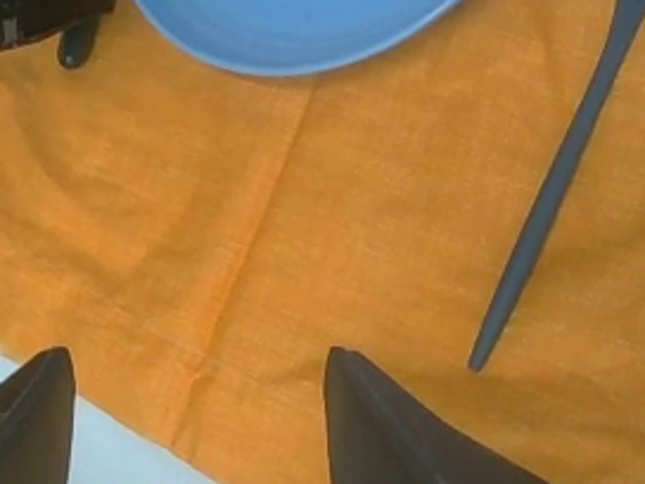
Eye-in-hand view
How distant is the spot at [425, 119] from the spot at [214, 281]? Measure in mm.
Answer: 109
Range to the spot at [425, 119]? Measure in mm.
Answer: 360
Pick the nearer of the spot at [74, 186] and the spot at [551, 359].
Answer: spot at [551, 359]
Of the spot at [74, 349] and the spot at [556, 62], which lies nearer to the camera?
Answer: spot at [556, 62]
Distance from the spot at [551, 359] to the spot at [74, 186]? Measure in mm.
Answer: 231
Compare the depth of the spot at [214, 281] and the spot at [624, 195]. Which is farther?
Answer: spot at [214, 281]
